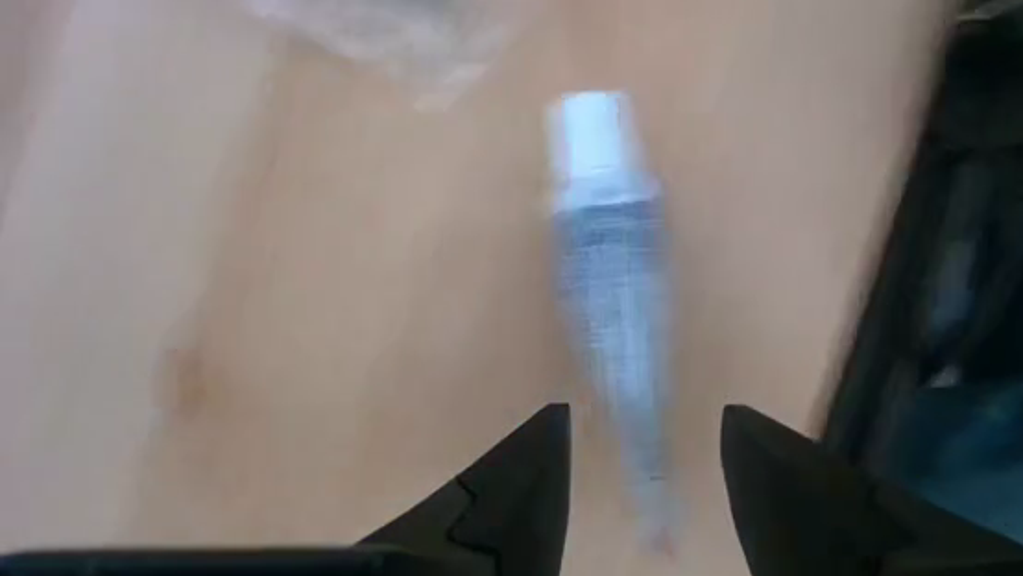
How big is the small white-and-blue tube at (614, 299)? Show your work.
Actual span ≈ 9.3 cm
Opposite edges: (600, 91), (628, 484)
Apparent span = √((628 − 600)² + (484 − 91)²) = 394 px
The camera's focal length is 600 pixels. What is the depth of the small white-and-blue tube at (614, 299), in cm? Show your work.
Distance = focal length × actual span / apparent span = 600 × 9.3 / 394 = 14.2 cm
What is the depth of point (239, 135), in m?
0.136
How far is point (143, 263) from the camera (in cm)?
13.6
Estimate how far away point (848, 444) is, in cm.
14.9
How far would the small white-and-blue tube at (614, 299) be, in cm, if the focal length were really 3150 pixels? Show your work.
Distance = focal length × actual span / apparent span = 3150 × 9.3 / 394 = 74.4 cm
